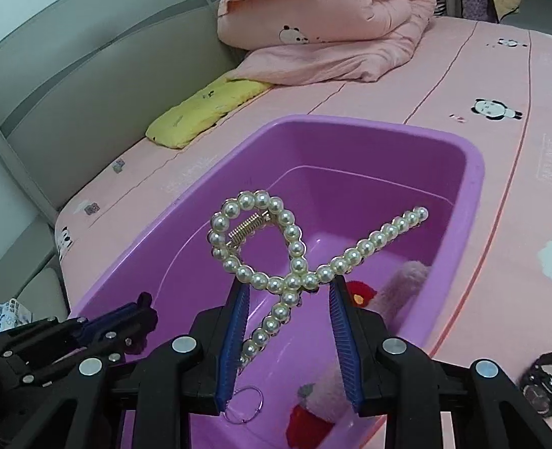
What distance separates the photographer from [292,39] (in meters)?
0.832

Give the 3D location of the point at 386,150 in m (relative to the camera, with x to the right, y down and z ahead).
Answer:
(0.111, -0.075, 0.293)

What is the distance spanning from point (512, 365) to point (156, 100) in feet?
3.760

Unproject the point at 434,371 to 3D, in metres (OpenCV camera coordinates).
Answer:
(0.039, 0.037, 0.064)

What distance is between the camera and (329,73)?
32.50 inches

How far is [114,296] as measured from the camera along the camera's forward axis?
0.863 ft

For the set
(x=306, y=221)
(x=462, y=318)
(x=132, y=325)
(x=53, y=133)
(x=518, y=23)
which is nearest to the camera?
(x=132, y=325)

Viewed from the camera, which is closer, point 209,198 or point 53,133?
point 209,198

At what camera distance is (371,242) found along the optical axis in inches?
4.85

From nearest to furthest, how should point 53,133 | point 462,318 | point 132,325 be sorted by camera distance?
point 132,325
point 462,318
point 53,133

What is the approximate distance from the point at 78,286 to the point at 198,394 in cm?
65.6

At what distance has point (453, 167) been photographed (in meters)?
0.240

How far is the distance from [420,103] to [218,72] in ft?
2.513

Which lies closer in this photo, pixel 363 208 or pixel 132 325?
pixel 132 325

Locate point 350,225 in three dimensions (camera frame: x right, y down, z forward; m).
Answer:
(0.099, 0.001, 0.406)

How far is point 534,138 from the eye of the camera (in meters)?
0.428

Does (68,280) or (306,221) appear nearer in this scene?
(306,221)

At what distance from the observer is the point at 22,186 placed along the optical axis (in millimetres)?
744

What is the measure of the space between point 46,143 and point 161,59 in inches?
18.82

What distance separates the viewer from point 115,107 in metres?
0.881

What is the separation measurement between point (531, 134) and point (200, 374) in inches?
26.36

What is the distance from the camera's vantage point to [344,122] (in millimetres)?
310

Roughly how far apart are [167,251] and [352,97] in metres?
0.634
